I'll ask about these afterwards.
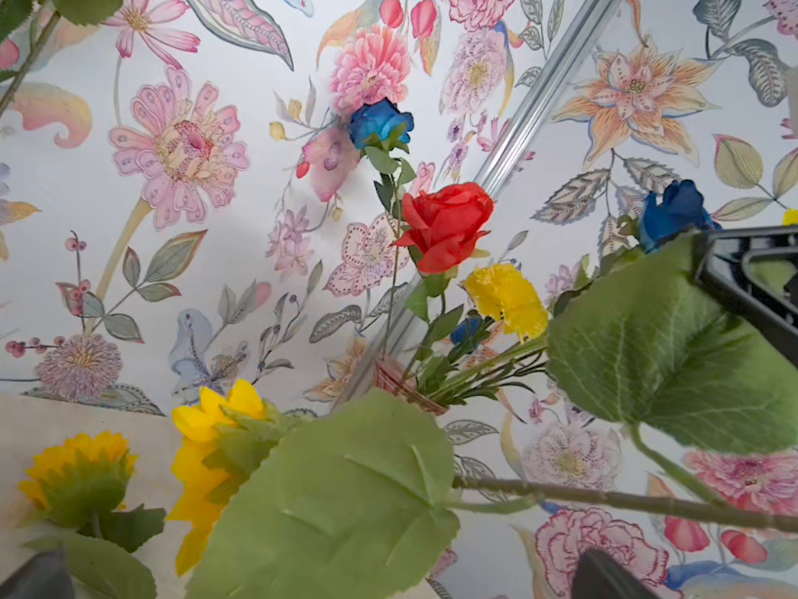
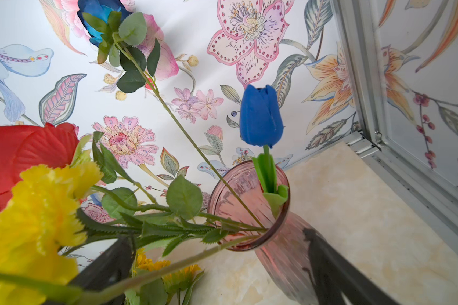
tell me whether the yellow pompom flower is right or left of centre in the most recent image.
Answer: left
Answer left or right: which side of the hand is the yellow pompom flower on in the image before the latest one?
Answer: left
